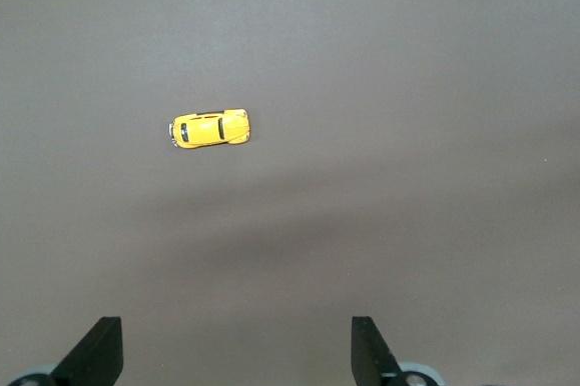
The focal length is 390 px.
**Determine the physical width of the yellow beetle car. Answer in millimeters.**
46 mm

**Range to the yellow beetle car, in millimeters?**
526 mm

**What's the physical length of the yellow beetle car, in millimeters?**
112 mm

